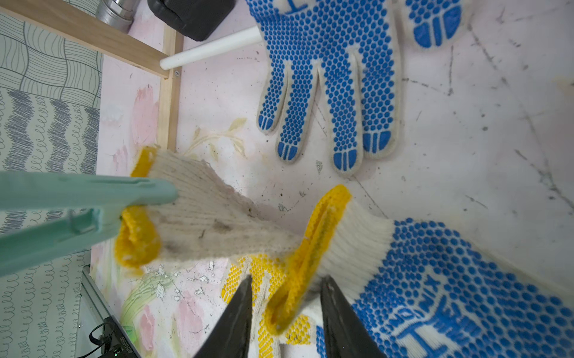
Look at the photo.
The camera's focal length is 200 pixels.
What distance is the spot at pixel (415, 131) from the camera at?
5.0 inches
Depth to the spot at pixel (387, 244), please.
4.5 inches
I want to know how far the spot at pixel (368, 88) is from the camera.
5.4 inches
